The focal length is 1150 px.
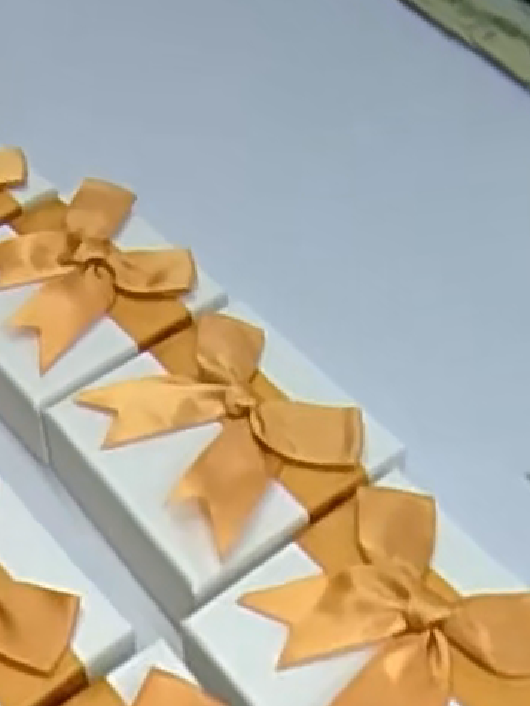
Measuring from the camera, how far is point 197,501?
29.3 cm

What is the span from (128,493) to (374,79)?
352 mm

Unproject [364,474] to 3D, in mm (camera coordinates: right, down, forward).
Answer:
(25, 30, 303)

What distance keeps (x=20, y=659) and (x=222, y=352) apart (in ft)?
0.337

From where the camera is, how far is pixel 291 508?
29.5cm

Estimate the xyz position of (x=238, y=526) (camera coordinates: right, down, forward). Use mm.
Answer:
(-7, 42, 290)

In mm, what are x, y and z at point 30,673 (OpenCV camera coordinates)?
(-53, 71, 265)

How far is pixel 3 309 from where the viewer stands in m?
0.338

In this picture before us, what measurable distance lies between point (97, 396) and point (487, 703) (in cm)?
12.4

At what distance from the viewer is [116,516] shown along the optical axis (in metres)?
0.307

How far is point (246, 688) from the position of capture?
0.870ft

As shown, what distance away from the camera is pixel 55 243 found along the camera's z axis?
353mm

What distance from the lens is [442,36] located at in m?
0.497

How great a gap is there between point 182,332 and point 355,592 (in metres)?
0.095

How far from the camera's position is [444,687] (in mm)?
265

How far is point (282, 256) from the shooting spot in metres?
0.741

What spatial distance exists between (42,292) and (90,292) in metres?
0.014
